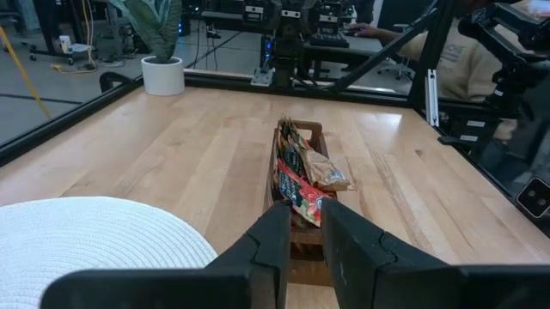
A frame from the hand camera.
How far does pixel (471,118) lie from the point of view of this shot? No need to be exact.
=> I'd estimate 30 in.
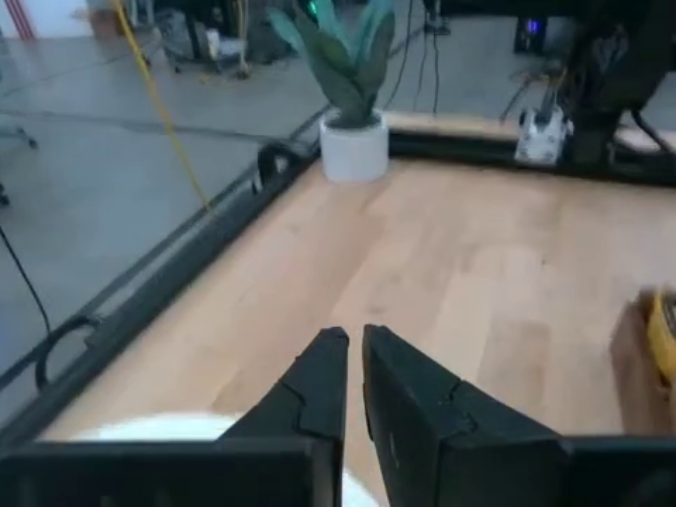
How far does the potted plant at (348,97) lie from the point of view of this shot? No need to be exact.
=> I'd estimate 23 in.
